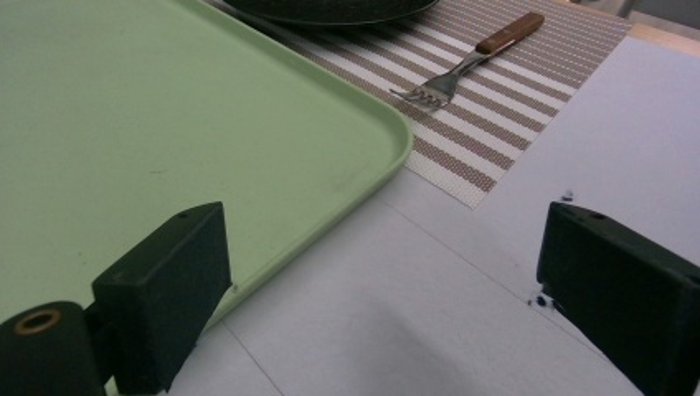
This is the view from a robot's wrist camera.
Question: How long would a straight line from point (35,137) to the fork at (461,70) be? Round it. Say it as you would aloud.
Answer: twenty-seven centimetres

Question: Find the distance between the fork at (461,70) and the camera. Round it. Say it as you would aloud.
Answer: twenty-six centimetres

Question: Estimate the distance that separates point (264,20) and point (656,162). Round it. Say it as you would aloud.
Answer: thirty centimetres

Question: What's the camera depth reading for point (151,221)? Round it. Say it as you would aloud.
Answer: seventeen centimetres

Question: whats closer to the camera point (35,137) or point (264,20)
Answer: point (35,137)

